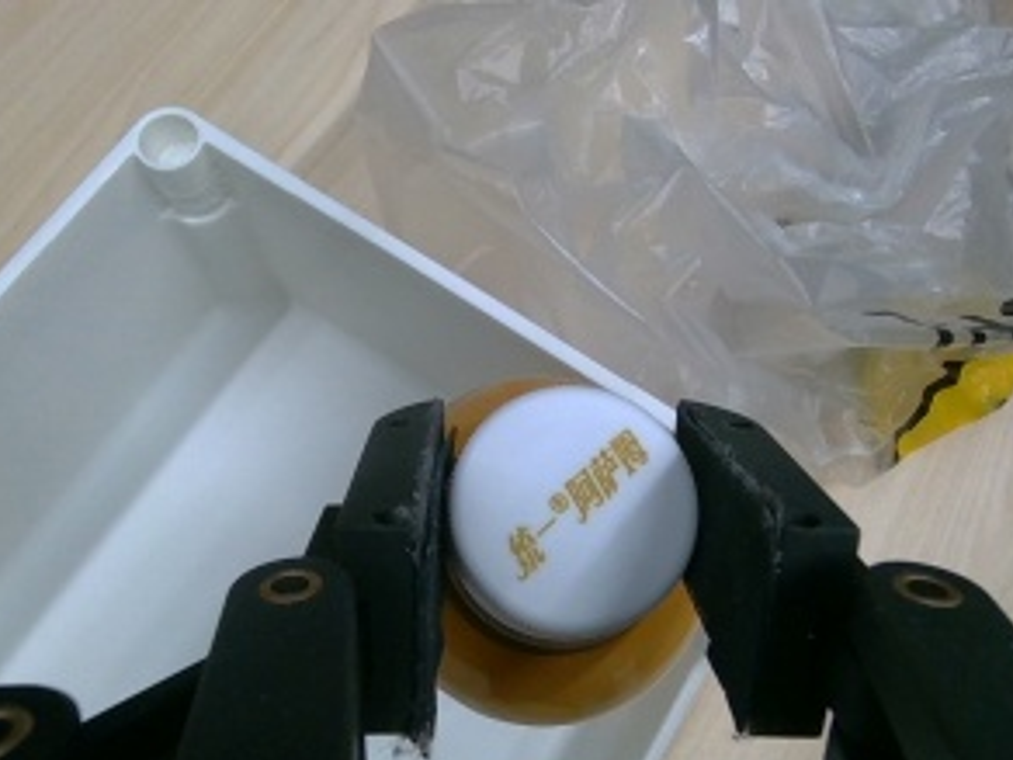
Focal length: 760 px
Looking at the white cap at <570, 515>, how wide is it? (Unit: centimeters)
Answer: From the image, the width of the white cap at <570, 515> is estimated at 2.9 cm.
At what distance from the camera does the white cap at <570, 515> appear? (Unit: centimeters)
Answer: The estimated depth of the white cap at <570, 515> from the camera is 8.9 cm.
